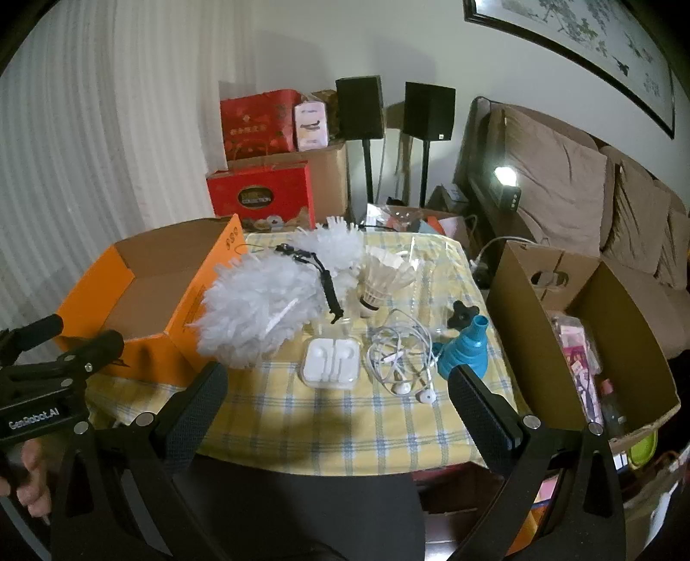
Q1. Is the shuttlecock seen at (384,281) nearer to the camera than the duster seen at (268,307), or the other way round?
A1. the duster

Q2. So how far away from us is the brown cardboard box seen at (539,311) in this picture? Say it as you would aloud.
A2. twenty-five centimetres

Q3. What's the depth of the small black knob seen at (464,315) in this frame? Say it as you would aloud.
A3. thirty centimetres

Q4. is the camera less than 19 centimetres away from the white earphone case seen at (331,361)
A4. nope

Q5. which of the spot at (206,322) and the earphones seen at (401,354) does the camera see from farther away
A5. the earphones seen at (401,354)

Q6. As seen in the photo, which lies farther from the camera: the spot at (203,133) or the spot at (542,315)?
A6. the spot at (203,133)

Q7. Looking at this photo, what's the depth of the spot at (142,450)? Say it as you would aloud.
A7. five centimetres

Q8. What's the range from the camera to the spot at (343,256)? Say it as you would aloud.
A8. twenty-six centimetres

